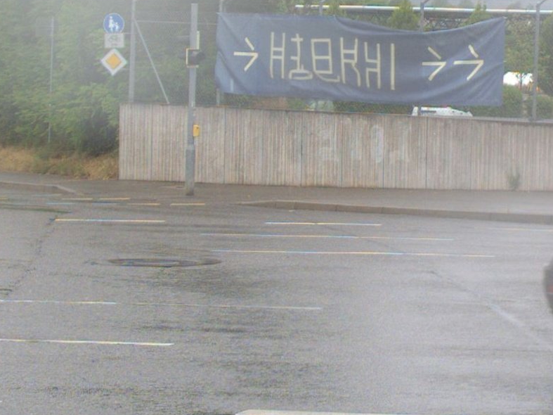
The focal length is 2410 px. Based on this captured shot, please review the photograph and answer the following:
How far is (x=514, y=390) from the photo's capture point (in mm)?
12380

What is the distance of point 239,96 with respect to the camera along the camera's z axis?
49.2 meters

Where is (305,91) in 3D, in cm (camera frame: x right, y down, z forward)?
(53, -210, 4413)

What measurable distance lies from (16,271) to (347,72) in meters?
21.9

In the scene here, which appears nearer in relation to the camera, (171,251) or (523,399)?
(523,399)

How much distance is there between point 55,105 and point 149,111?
1291 centimetres

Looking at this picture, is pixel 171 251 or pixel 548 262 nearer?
pixel 548 262

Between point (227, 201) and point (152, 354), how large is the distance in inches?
946

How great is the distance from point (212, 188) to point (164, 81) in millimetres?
8223

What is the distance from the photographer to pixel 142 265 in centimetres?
2324

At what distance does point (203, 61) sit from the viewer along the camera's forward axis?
49088 millimetres

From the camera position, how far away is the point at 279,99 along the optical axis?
4918cm

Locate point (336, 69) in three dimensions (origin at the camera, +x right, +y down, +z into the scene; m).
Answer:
(1.09, -2.49, 43.52)

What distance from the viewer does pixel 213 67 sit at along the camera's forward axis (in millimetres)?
41401

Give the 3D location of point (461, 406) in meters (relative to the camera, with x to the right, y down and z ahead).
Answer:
(0.94, 1.00, 12.26)

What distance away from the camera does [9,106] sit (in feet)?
215

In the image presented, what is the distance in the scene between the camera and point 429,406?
12288 millimetres

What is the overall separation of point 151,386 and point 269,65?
3187 cm

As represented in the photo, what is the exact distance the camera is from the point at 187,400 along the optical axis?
1235cm

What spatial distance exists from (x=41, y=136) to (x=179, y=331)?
47424mm
